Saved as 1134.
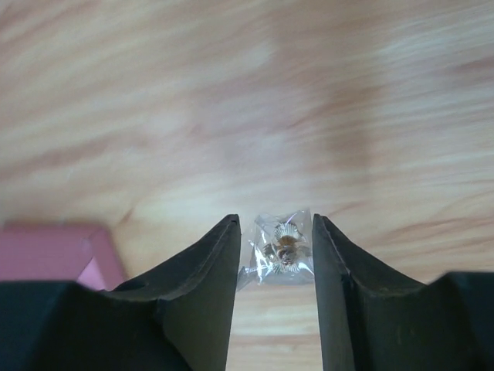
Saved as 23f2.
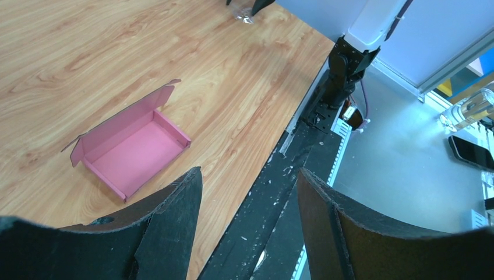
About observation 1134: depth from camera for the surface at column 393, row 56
17.1cm.
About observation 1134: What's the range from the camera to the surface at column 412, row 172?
19.3cm.
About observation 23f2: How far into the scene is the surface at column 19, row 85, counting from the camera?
37.1cm.
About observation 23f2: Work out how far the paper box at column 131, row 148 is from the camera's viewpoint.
38.4cm.
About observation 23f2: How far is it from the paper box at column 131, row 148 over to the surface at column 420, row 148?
65.1cm.
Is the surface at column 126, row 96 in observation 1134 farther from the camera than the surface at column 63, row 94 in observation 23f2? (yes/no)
No.
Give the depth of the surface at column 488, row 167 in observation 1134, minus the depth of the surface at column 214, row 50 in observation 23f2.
-37.0cm.
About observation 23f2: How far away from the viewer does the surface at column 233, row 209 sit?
39.2cm.
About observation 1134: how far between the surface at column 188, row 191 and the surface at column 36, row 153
13.9cm.
